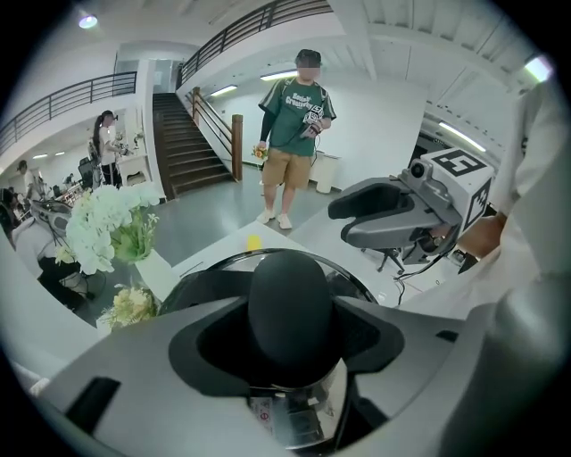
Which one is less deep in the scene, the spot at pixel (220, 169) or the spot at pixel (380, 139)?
The spot at pixel (380, 139)

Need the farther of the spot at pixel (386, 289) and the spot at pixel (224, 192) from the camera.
The spot at pixel (224, 192)

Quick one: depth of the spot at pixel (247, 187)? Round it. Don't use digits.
Eight feet

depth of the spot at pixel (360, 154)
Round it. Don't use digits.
Seven feet

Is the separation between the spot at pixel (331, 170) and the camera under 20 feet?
Yes

